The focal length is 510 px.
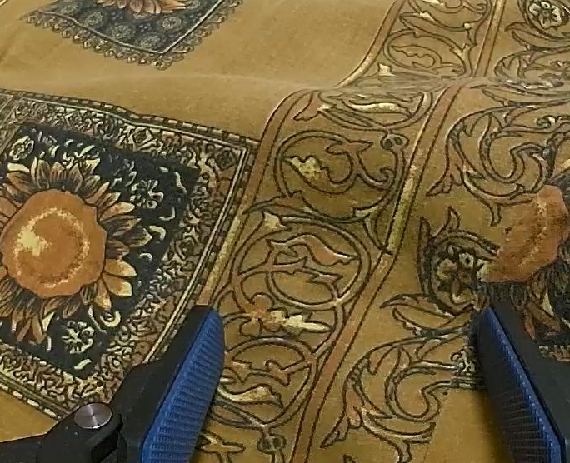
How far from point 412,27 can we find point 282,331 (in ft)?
0.425

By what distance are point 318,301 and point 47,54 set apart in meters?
0.150

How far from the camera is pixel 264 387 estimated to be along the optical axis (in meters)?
0.113

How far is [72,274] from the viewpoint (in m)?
0.130

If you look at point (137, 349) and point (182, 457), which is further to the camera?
point (137, 349)

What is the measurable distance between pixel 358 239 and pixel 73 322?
0.251 feet

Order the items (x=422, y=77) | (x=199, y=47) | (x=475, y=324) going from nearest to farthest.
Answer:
(x=475, y=324) → (x=422, y=77) → (x=199, y=47)

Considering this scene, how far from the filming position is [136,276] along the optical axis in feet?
0.422

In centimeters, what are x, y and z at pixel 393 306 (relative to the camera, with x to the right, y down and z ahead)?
(2.5, 1.8, 11.9)

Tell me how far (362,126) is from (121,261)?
0.073 metres

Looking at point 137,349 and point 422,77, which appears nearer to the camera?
point 137,349

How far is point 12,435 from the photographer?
0.106m

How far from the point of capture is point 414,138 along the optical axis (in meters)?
0.129

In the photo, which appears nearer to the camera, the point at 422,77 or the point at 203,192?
the point at 203,192

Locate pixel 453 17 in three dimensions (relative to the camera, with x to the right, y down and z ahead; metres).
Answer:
(0.066, -0.085, 0.184)

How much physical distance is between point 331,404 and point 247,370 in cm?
2.1

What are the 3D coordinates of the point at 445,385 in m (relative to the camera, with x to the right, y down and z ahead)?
(0.034, 0.035, 0.105)

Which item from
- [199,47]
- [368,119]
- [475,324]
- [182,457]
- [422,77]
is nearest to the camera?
[182,457]

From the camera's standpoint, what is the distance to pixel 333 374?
0.368 feet

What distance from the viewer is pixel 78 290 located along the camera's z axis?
128 mm

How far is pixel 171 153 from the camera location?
14.1 centimetres

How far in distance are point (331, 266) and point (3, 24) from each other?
7.72 inches

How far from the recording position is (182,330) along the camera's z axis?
106mm
